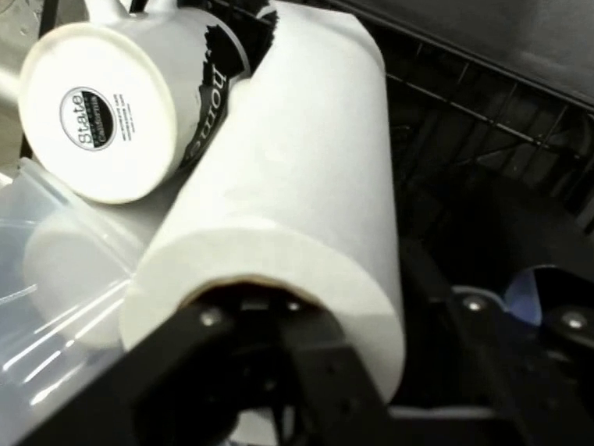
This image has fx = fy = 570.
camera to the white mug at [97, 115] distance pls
About 0.258m.

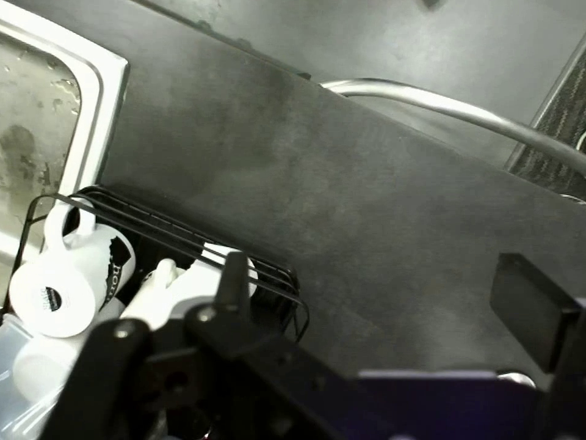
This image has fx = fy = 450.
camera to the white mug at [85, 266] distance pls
About 0.440m.

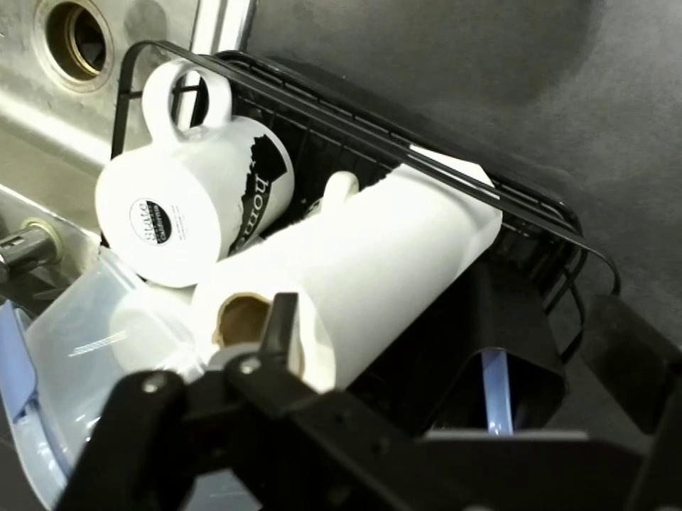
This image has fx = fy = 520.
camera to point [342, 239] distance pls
About 0.210m.

